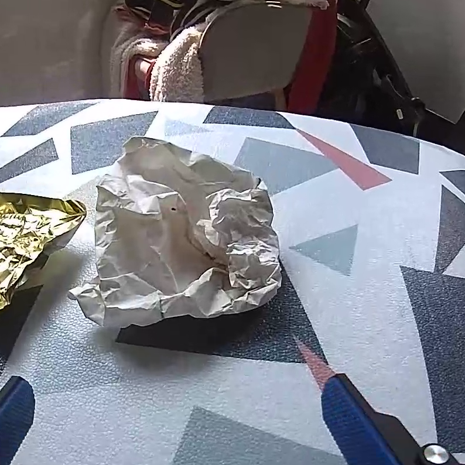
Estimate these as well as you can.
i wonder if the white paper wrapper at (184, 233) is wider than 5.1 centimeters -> yes
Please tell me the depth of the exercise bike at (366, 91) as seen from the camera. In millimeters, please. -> 880
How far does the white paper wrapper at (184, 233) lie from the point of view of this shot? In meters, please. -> 0.205
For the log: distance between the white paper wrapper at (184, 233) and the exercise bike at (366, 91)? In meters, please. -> 1.037
